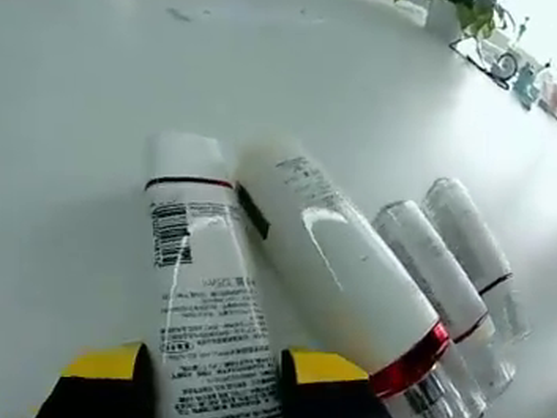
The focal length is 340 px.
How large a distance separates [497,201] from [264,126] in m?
0.241

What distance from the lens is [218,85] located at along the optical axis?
257mm

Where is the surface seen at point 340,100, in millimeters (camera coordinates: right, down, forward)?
(61, -100, 300)

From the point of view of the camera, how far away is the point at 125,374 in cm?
8.1

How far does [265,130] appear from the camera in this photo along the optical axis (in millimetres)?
232

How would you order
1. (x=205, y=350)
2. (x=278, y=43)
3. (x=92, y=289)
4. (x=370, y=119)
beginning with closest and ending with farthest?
(x=205, y=350) < (x=92, y=289) < (x=370, y=119) < (x=278, y=43)

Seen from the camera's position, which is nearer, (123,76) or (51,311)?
(51,311)

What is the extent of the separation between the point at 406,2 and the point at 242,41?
4.402 feet

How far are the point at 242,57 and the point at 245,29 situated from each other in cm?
9.8

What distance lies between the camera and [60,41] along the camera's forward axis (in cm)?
25.4

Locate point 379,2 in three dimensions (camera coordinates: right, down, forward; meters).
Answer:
(0.390, -0.702, 0.970)

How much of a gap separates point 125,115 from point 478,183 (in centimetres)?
31.7

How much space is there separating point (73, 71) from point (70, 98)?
45 mm

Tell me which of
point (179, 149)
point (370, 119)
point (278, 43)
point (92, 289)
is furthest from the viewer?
point (278, 43)

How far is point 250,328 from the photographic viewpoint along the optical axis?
109mm

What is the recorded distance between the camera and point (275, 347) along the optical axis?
133 millimetres

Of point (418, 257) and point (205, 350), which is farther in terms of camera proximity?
point (418, 257)

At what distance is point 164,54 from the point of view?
10.76 inches

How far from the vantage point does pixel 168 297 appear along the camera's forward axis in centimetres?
10.6

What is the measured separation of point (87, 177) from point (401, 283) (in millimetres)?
164

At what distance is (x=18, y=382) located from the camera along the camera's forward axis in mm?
86

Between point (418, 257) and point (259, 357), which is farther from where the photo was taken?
point (418, 257)

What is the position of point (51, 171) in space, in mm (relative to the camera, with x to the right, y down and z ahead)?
(-125, -21, 154)
